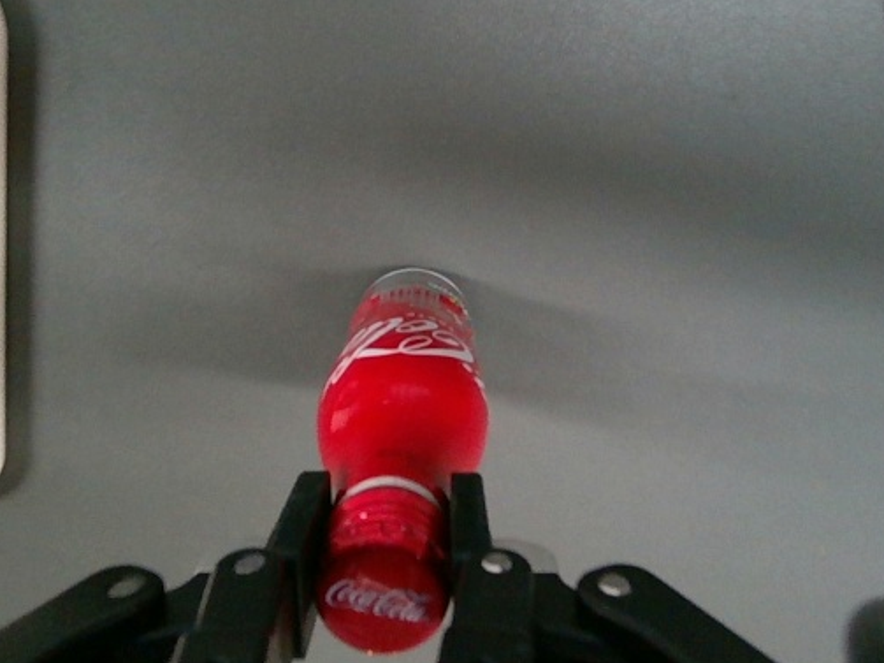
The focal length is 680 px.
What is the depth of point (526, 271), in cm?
30.6
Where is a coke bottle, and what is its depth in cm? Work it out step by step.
Pixel: (401, 414)
Edges: (322, 459), (478, 460)
Span in pixels = sqrt((478 - 322)^2 + (460 - 459)^2) = 156 px
Real span ≈ 4.1 cm
Depth = focal length * real span / span in pixels = 680 * 4.1 / 156 = 17.9 cm
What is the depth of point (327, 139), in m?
0.294
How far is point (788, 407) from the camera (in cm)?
32.1
